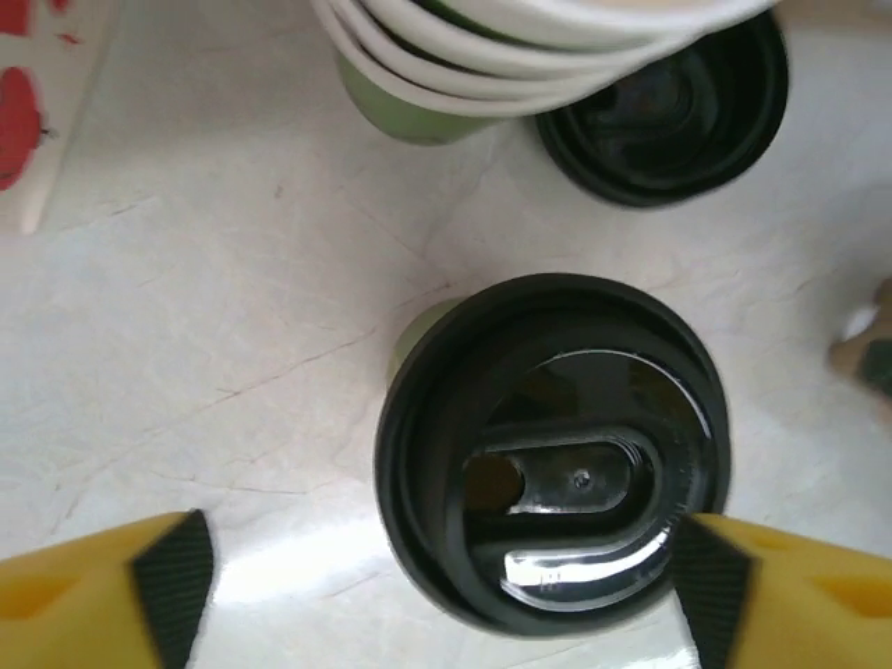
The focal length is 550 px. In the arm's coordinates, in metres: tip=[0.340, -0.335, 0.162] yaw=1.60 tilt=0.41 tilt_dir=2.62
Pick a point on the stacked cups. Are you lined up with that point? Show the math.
Stacked cups: at (544, 28)
Spot straight below the gripper: (416, 490)
Offset right in the picture ≈ 0.012 m
Offset up in the picture ≈ 0.078 m
Picture right, in the arm's axes = (cos(yaw), sin(yaw)) = (cos(1.60), sin(1.60)) = (-0.029, 1.000)
Picture up, in the arm's axes = (-sin(yaw), cos(yaw)) = (-1.000, -0.029)
Move = offset right × picture right + offset up × picture up = 0.012 × (-0.029, 1.000) + 0.078 × (-1.000, -0.029) = (-0.078, 0.010) m
Goal = tip + move = (0.340, -0.335) + (-0.078, 0.010) = (0.262, -0.325) m
Length of the move = √((-0.078)² + 0.010²) = 0.079 m
Lined up (within 0.02 m)? 0.079 ≥ 0.02, so no
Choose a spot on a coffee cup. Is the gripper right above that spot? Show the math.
Coffee cup: at (551, 453)
Spot straight below the gripper: (416, 490)
Offset right in the picture ≈ 0.029 m
Offset up in the picture ≈ 0.006 m
Picture right, in the arm's axes = (cos(yaw), sin(yaw)) = (cos(1.60), sin(1.60)) = (-0.029, 1.000)
Picture up, in the arm's axes = (-sin(yaw), cos(yaw)) = (-1.000, -0.029)
Move = offset right × picture right + offset up × picture up = 0.029 × (-0.029, 1.000) + 0.006 × (-1.000, -0.029) = (-0.007, 0.029) m
Goal = tip + move = (0.340, -0.335) + (-0.007, 0.029) = (0.333, -0.306) m
Length of the move = √((-0.007)² + 0.029²) = 0.030 m
Lined up (within 0.02 m)? 0.030 ≥ 0.02, so no
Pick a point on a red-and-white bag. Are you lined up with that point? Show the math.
Red-and-white bag: at (21, 126)
Spot straight below the gripper: (416, 490)
Offset right in the picture ≈ -0.108 m
Offset up in the picture ≈ 0.093 m
Picture right, in the arm's axes = (cos(yaw), sin(yaw)) = (cos(1.60), sin(1.60)) = (-0.029, 1.000)
Picture up, in the arm's axes = (-sin(yaw), cos(yaw)) = (-1.000, -0.029)
Move = offset right × picture right + offset up × picture up = -0.108 × (-0.029, 1.000) + 0.093 × (-1.000, -0.029) = (-0.090, -0.111) m
Goal = tip + move = (0.340, -0.335) + (-0.090, -0.111) = (0.250, -0.446) m
Length of the move = √((-0.090)² + (-0.111)²) = 0.143 m
Lined up (within 0.02 m)? 0.143 ≥ 0.02, so no
